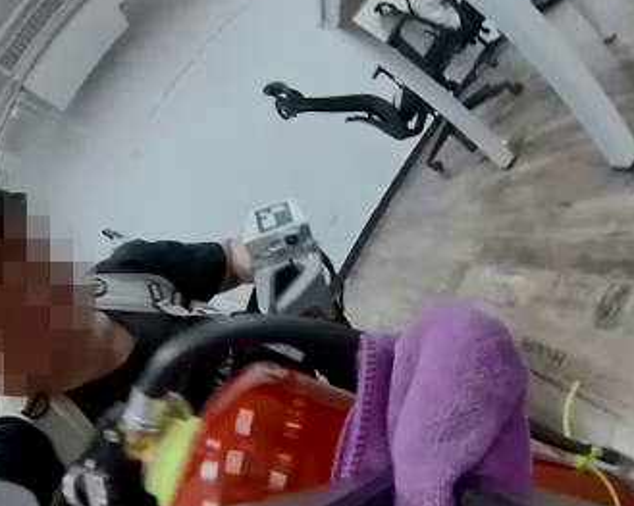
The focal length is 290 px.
(1) I'd like the distance from the camera to the extinguisher near (257, 433). [inches] Digits only.
Solution: 4.7
(2) I'd like the distance from the camera to the cloth near (453, 404). [inches] Digits only.
Solution: 3.1
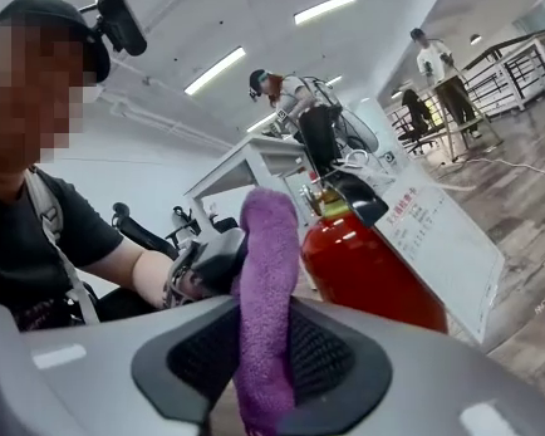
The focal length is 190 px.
(3) I'd like the distance from the camera to the fire extinguisher near (369, 264). [inches] Digits only.
Solution: 5.4
(4) I'd like the distance from the camera to the point at (216, 371). [inches] Digits only.
Solution: 3.0
